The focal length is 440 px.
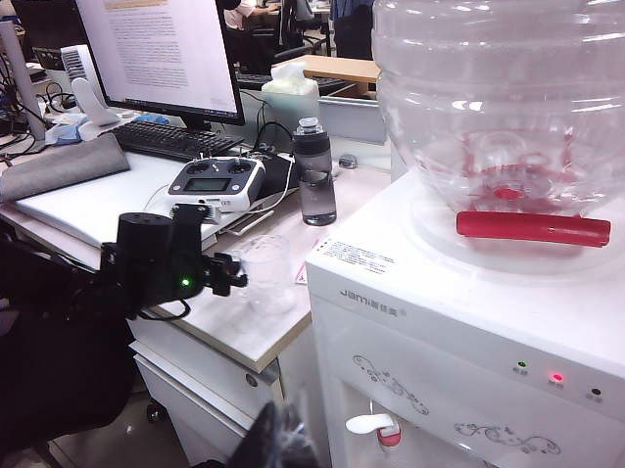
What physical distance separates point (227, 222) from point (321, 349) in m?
0.419

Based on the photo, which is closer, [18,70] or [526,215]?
[526,215]

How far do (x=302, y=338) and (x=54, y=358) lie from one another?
0.741 m

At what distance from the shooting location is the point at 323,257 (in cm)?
42.4

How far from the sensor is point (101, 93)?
135.3 centimetres

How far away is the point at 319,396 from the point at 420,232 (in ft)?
1.401

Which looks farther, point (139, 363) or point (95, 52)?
point (95, 52)

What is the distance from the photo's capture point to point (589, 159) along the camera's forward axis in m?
0.287

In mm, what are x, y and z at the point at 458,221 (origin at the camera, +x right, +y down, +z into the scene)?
(117, -10, 354)

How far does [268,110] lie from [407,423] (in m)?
0.900

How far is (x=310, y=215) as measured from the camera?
884mm

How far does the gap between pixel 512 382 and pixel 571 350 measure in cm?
5.4

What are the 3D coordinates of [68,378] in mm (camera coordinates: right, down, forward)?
(-553, 327, 1020)

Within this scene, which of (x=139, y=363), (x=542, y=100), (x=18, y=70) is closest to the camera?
(x=542, y=100)

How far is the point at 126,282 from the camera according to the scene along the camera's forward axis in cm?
50.9

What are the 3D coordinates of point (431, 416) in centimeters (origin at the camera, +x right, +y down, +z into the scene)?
(11.0, 16.8, 41.1)

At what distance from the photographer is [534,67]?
0.260 metres

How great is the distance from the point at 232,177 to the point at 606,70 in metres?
0.682

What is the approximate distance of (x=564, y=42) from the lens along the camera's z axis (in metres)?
0.249

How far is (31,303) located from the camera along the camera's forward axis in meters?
0.445

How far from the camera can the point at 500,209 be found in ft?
1.133

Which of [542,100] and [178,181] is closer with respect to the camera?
[542,100]

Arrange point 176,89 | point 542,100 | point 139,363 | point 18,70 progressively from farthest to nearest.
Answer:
point 18,70
point 176,89
point 139,363
point 542,100
